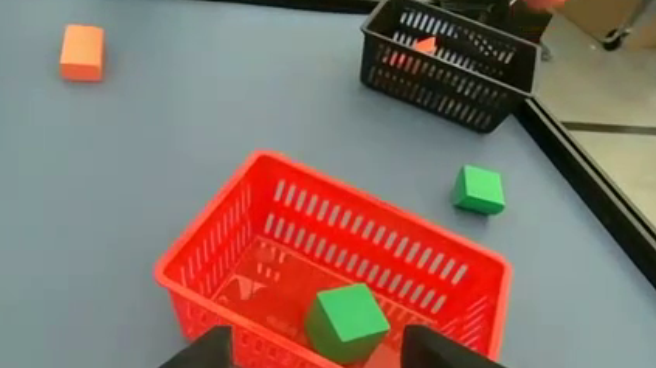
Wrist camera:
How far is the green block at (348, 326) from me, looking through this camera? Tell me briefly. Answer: The green block at (348, 326) sits 9.9 inches from the camera.
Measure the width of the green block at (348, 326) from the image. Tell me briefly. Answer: The green block at (348, 326) is approximately 1.5 inches in width.
